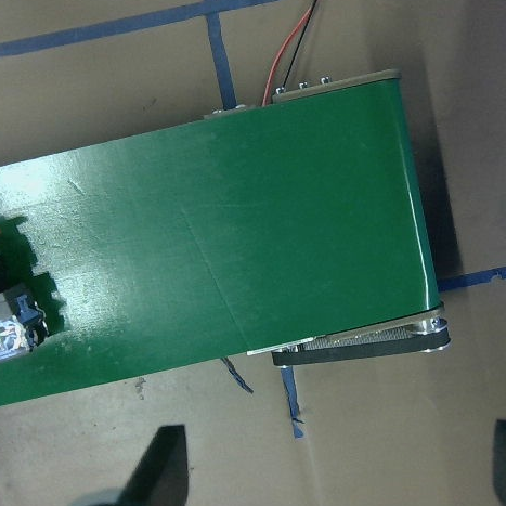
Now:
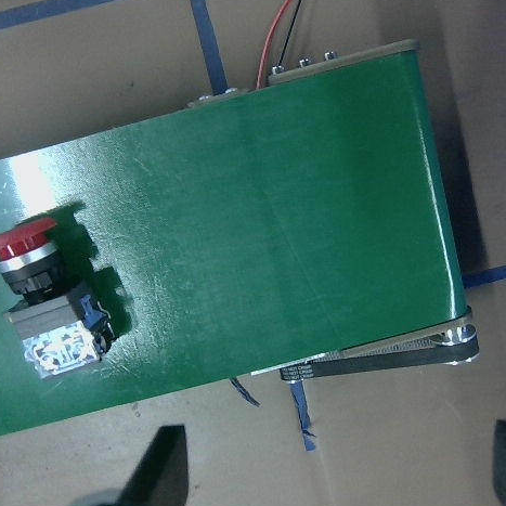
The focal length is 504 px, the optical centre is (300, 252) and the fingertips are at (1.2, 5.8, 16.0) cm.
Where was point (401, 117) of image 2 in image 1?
[383, 135]
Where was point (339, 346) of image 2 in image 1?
[319, 332]
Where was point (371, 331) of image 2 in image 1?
[349, 319]
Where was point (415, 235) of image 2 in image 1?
[394, 235]
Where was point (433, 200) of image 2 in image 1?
[411, 206]
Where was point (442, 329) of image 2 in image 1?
[417, 320]
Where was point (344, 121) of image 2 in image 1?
[331, 137]
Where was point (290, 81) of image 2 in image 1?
[290, 101]
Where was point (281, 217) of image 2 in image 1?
[263, 221]
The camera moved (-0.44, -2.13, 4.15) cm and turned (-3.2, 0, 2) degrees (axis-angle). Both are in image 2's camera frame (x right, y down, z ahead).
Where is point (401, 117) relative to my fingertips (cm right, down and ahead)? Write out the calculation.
In image 1: (383, 135)
Lens distortion: small
Without the rotation = (383, 135) rotated by (3.2, 0, -2) degrees = (380, 102)
Shift in x = 380 - 401 = -21 px
Pixels from centre = 380 - 300 = 80 px
Depth = (focal length * move right - pixels from centre * move ahead) / shift = (504 * (-0.44) - 80 * 4.15) / (-21) = (-221.76 - 332) / (-21) = -553.76 / (-21) = 26.4 cm
Right of the camera = (x - centre x) * depth / focal length = (401 - 300) * 26.4 / 504 = 5.3 cm
Down from the camera = (y - centre y) * depth / focal length = (117 - 252) * 26.4 / 504 = -7.1 cm
Offset = (right, down, depth) - fingertips = (5.3, -7.1, 26.4) - (1.2, 5.8, 16.0) = (4.1, -12.9, 10.4) cm
Between the fingers? no
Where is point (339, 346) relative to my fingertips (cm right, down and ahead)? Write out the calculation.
In image 1: (319, 332)
Lens distortion: small
Without the rotation = (319, 332) rotated by (3.2, 0, -2) degrees = (321, 303)
Shift in y = 303 - 346 = -43 px
Pixels from centre = 303 - 252 = 51 px
Depth = (focal length * move down - pixels from centre * move ahead) / shift = (504 * (-2.13) - 51 * 4.15) / (-43) = (-1073.52 - 211.65) / (-43) = -1285.17 / (-43) = 29.9 cm
Right of the camera = (x - centre x) * depth / focal length = (339 - 300) * 29.9 / 504 = 2.3 cm
Down from the camera = (y - centre y) * depth / focal length = (346 - 252) * 29.9 / 504 = 5.6 cm
Offset = (right, down, depth) - fingertips = (2.3, 5.6, 29.9) - (1.2, 5.8, 16.0) = (1.1, -0.2, 13.9) cm
Between the fingers? no
